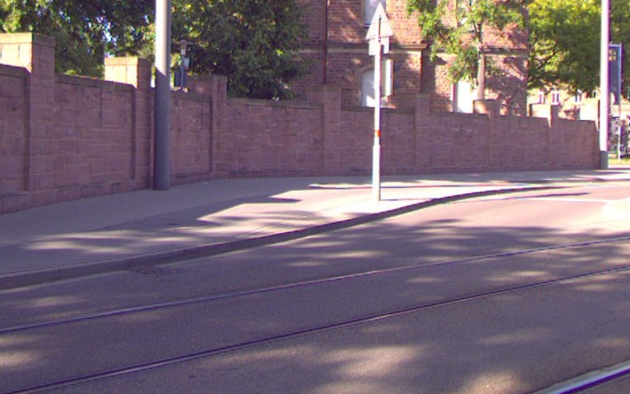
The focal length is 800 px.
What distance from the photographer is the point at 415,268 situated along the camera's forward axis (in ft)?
31.1

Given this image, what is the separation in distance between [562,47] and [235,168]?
61.0 metres

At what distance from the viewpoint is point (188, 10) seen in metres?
25.6

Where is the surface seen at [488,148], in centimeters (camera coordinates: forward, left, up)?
(3236, -645, 184)

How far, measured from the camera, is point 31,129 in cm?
1236

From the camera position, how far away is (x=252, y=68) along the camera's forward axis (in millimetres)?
24923

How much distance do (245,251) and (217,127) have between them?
38.4ft

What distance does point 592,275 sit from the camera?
934 cm

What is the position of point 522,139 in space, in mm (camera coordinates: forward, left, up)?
(34600, -8216, 2319)

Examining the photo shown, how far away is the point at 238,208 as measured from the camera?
13.5m

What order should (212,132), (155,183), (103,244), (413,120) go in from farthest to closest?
(413,120), (212,132), (155,183), (103,244)

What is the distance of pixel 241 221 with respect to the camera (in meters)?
12.0

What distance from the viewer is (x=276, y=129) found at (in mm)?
23226

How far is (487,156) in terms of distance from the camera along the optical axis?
32.4 m

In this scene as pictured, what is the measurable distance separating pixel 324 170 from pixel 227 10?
26.4 ft

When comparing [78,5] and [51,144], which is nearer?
[51,144]

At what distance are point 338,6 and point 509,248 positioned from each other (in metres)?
34.0

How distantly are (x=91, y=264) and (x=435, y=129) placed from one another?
22248 mm

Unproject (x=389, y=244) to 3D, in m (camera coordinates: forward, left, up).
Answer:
(11.19, -0.94, -0.59)

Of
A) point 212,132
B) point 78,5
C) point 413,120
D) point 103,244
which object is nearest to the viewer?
point 103,244

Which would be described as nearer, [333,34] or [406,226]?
[406,226]

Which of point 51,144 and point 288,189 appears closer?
point 51,144

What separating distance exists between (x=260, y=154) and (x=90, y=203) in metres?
10.4
